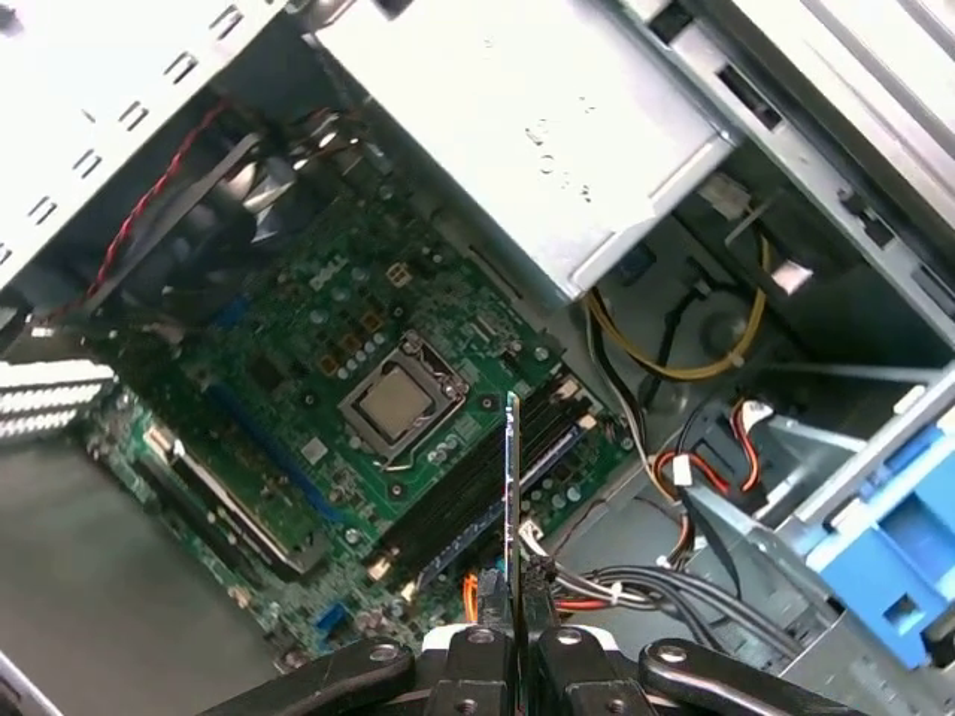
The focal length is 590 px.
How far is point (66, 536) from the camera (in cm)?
30.2
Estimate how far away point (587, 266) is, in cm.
20.5
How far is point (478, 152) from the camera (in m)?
0.205
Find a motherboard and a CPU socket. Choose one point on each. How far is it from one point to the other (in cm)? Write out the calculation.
Motherboard: pixel (314, 439), depth ≈ 35.4 cm
CPU socket: pixel (412, 388), depth ≈ 34.4 cm
Gap across the image ≈ 6.7 cm
Depth gap = 35.4 - 34.4 = 1.0 cm
Distance = √(gap across the image² + depth gap²) = √(6.7² + 1.0²) = 6.8 cm
